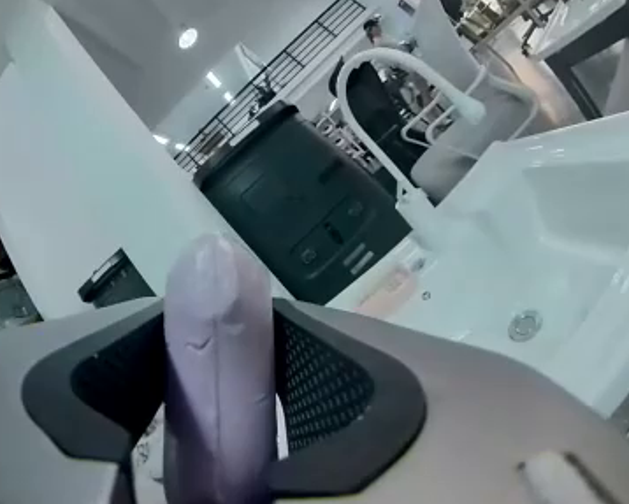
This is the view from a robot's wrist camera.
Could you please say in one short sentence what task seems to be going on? The robot's gripper seems to be positioned beside a sink, though the exact task isn't clear.
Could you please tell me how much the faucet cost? I can't tell from the photo.
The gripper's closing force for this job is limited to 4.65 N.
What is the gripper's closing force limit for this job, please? 4.65 N
Work out how far the spot near (385, 285) is from the camera's viewpoint. (in centimeters) Just the number. 56.0
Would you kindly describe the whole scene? The tilted view shows a gripper with a rounded, pale purple-grey finger in front, next to a white sink with a curved white faucet. Behind them are a large dark bin-like container, a chair and a black railing. The room is bright, with white walls and ceiling lights.
